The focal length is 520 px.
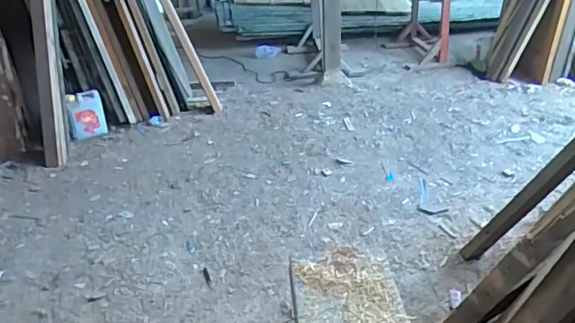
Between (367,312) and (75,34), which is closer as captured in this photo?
(367,312)

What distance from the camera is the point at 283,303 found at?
1.988 metres

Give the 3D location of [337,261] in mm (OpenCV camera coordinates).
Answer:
(96, 190, 980)

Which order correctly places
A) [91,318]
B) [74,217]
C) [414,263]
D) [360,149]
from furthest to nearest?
[360,149], [74,217], [414,263], [91,318]

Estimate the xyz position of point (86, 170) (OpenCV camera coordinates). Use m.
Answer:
(-1.034, 0.044, 2.750)

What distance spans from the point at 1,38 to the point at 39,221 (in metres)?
0.888

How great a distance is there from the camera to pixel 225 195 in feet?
8.428

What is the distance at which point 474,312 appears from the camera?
4.839 feet

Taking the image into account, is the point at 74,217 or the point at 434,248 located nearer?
the point at 434,248

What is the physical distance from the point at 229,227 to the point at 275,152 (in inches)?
27.41

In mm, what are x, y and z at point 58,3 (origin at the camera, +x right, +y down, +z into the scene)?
(-1090, -757, 2545)

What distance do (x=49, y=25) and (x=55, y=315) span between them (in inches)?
55.79

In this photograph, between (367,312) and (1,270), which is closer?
(367,312)

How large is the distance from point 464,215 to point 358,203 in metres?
0.499

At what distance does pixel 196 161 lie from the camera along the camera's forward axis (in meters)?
2.835

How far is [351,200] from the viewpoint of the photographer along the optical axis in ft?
8.229

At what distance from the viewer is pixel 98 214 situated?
2444 millimetres

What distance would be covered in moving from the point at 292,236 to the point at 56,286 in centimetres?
95.5

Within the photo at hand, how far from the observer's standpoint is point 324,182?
2691mm

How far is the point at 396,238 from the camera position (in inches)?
87.20

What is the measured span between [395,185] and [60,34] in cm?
185.2

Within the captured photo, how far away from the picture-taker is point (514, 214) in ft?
6.122

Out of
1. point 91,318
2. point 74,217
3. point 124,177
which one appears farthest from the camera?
point 124,177
